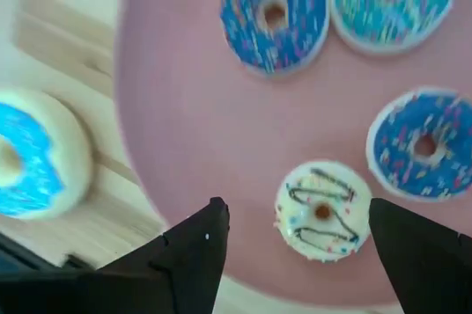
**Check the distance from my fingertips to the white donut at (40, 145). I need it in centimeters. Round it.**
15

**Relative to the fingertips, is the blue-iced donut at (275, 29) or the blue donut at (26, 197) nearer?**
blue-iced donut

